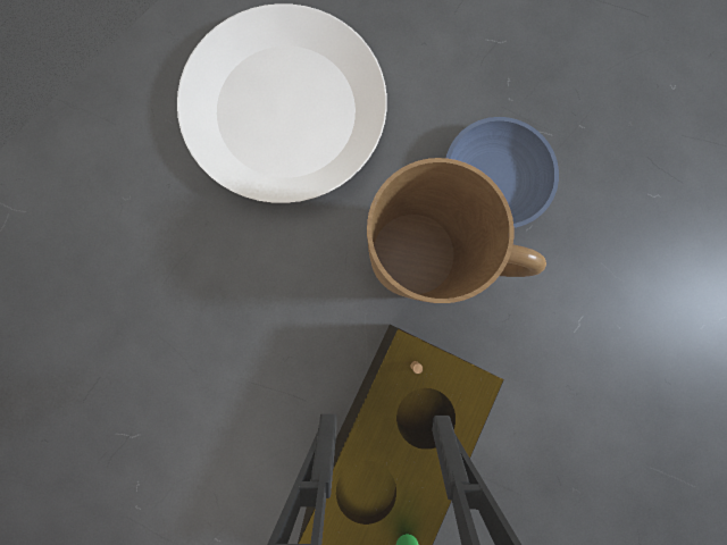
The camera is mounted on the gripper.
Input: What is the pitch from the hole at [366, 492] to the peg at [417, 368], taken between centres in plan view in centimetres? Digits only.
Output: 7.3
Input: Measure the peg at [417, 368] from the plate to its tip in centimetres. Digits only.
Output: 1.0
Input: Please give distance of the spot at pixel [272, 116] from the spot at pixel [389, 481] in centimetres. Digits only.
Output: 25.5
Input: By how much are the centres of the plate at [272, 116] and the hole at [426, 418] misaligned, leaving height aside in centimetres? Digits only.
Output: 22.5
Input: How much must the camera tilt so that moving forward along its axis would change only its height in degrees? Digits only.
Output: 5
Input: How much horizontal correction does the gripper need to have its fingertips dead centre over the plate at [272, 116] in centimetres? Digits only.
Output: 19.7
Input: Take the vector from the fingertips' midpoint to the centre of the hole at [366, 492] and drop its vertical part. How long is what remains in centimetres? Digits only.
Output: 5.9
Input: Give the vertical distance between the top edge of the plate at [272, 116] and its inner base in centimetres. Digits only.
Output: 1.3
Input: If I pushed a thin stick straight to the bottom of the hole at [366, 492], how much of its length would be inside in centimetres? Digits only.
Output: 0.7
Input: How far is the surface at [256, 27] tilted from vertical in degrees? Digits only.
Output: 58
